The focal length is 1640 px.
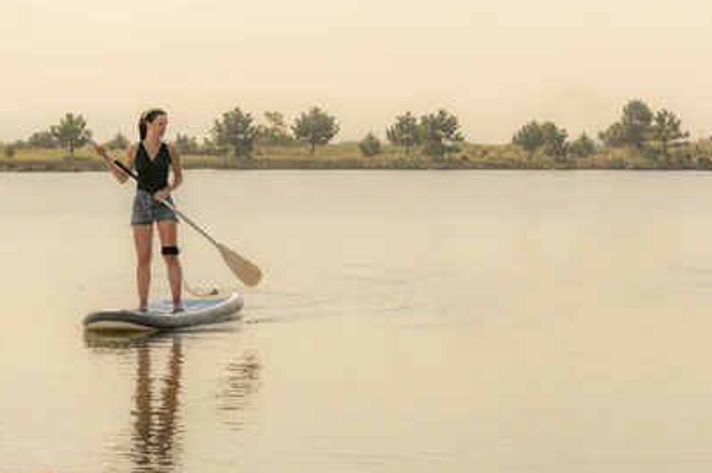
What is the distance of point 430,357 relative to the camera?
15071 mm

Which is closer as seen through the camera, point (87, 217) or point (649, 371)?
point (649, 371)

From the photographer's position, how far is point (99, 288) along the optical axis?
891 inches

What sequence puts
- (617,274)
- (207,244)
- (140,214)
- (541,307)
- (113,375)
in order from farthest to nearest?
1. (207,244)
2. (617,274)
3. (541,307)
4. (140,214)
5. (113,375)

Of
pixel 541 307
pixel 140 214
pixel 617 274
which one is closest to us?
pixel 140 214

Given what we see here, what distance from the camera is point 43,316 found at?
1843 cm

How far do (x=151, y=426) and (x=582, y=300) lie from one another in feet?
36.3

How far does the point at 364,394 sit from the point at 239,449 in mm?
2457

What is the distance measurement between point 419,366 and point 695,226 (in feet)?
113

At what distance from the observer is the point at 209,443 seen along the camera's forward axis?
10.4m

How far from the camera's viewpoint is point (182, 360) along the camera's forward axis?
47.7 feet

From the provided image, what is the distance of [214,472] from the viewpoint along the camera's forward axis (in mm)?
9520

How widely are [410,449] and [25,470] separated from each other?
2409 mm

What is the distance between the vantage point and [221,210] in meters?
60.7

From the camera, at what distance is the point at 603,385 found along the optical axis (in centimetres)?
1332

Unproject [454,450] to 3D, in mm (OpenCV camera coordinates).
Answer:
(624, 1353, 10315)

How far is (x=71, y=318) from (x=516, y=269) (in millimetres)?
11286

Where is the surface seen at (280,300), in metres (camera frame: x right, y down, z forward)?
(-0.96, 0.82, 20.78)

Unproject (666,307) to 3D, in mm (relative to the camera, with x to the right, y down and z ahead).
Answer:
(3841, 884, 20252)

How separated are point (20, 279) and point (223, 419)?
13245 millimetres

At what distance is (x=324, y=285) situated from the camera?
2354 cm

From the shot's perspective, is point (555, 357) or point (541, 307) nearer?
point (555, 357)
